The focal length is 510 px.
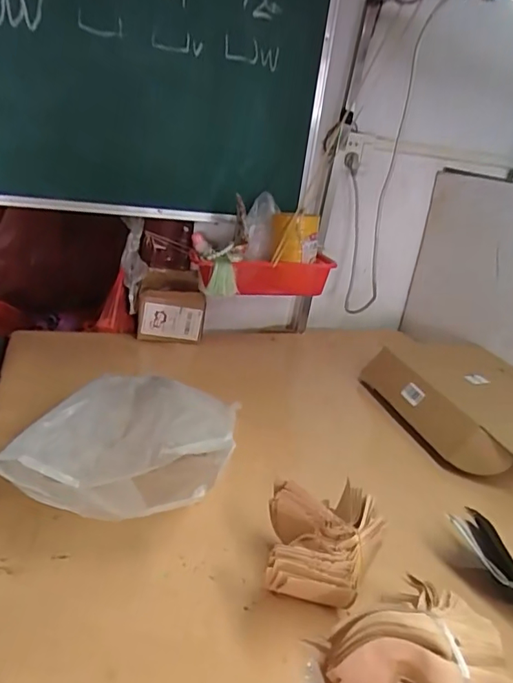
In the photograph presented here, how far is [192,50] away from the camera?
3.451 ft

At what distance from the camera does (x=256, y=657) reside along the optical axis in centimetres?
50.6

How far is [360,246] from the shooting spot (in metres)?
1.304

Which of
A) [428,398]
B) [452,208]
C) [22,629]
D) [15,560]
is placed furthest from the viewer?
[452,208]

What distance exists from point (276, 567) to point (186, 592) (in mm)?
114

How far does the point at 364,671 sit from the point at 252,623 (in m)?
0.131

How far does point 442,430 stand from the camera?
0.912m

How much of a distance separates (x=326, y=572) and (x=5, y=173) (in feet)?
3.140

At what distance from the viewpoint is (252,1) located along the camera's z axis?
4.099 feet

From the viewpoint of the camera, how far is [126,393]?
2.466 ft

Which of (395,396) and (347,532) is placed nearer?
(347,532)

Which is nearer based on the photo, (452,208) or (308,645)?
(308,645)

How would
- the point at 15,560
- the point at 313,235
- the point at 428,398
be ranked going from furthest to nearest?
1. the point at 313,235
2. the point at 428,398
3. the point at 15,560

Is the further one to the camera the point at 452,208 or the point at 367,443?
the point at 452,208

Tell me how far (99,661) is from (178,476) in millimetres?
290

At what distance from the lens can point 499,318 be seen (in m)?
1.256

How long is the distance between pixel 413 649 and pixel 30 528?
1.461ft

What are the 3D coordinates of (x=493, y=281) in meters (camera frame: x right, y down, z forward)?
(0.579, -0.146, 1.252)

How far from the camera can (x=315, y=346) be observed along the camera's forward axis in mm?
1264

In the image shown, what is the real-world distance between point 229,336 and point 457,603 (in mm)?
878

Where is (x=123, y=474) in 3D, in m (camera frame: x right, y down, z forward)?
(-0.154, 0.154, 0.593)

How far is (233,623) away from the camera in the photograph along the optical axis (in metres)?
0.539

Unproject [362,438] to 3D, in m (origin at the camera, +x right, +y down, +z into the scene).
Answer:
(0.225, 0.206, 1.084)
